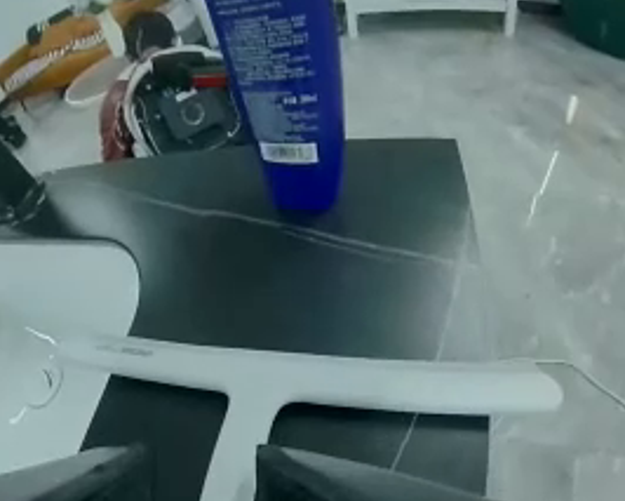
Please report the distance between the lens and the surface at (24, 8).
230.9 cm

I want to know how far the surface at (449, 128) is from the camera.
152.1 cm

Say how far the surface at (19, 95) is from the surface at (337, 182).
372.7 cm

Of the surface at (487, 443) and the surface at (153, 278), which is a longer way from the camera?
the surface at (153, 278)

What's the depth of the surface at (337, 182) in this frame?
21.5 cm

From the viewpoint of this shot, is the surface at (316, 107) under 10 cm away?
no

please estimate depth for the surface at (19, 95)
241.7 cm

